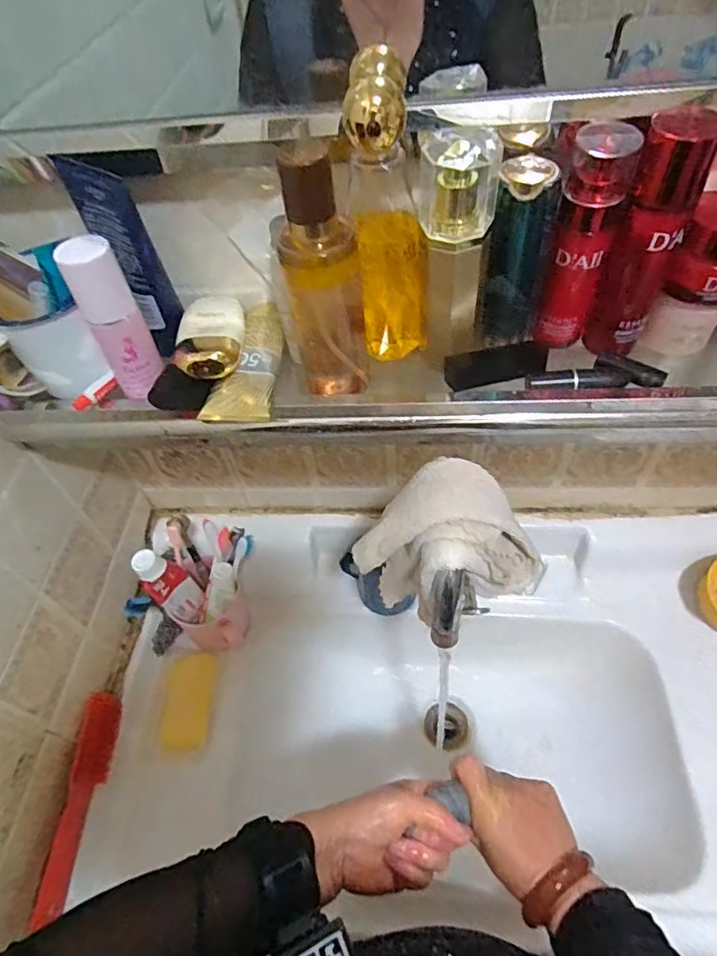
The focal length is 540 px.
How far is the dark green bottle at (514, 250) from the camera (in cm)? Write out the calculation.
Endpoints: (537, 154), (497, 345)
Actual size ≈ 13.6 cm
Size in pixels = √((537 − 497)² + (345 − 154)²) = 195 px
Depth = focal length × actual size / size in pixels = 540 × 13.6 / 195 = 37.7 cm
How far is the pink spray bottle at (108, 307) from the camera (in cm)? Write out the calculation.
Endpoints: (68, 239), (146, 398)
Actual size ≈ 12.9 cm
Size in pixels = √((146 − 68)² + (398 − 239)²) = 177 px
Depth = focal length × actual size / size in pixels = 540 × 12.9 / 177 = 39.4 cm
